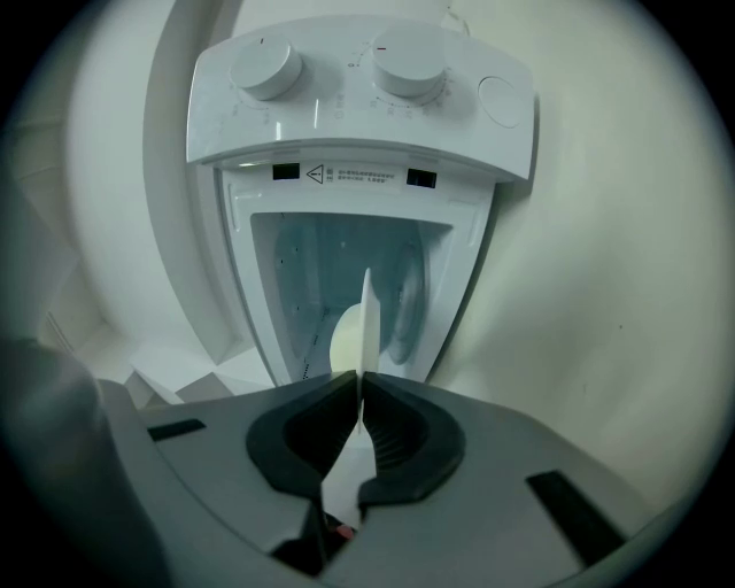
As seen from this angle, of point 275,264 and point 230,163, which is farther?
point 275,264

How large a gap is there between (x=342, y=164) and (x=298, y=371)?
298 mm

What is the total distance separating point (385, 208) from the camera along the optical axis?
0.419 feet

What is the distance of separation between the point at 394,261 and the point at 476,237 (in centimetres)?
27.4

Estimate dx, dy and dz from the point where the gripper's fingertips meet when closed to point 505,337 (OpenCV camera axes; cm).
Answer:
(13.1, -1.1, 2.1)

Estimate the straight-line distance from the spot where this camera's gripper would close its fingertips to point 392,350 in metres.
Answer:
0.23

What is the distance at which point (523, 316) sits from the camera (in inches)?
4.39

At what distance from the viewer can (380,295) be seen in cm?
47.4

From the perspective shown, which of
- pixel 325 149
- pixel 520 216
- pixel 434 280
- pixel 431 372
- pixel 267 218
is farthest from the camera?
pixel 431 372

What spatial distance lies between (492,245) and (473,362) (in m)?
0.13

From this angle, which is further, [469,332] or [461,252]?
[469,332]

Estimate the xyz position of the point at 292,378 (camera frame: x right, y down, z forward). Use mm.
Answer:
(-119, 142, 248)

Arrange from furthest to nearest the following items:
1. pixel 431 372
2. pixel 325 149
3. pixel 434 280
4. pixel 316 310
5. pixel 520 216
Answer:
1. pixel 316 310
2. pixel 431 372
3. pixel 434 280
4. pixel 520 216
5. pixel 325 149

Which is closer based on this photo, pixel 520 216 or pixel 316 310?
pixel 520 216

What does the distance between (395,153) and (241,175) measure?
0.394 feet

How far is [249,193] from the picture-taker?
0.12 m

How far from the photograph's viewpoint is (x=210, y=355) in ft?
1.79

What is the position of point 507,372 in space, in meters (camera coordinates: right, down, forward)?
(0.124, 0.073, 0.120)

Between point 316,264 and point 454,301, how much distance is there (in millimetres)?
335

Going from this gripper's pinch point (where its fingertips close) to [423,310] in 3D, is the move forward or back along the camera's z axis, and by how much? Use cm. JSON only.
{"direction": "forward", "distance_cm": 9.7}

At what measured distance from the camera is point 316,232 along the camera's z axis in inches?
15.16

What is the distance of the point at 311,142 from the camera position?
0.265 feet

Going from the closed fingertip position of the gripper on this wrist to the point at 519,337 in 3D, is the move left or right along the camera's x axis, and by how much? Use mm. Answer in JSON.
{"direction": "right", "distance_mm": 132}

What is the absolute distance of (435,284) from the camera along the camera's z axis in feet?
0.59

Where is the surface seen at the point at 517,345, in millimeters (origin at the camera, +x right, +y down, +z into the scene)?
(125, 46, 114)

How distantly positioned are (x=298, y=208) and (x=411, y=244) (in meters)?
0.19

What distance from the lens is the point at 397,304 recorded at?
335 mm
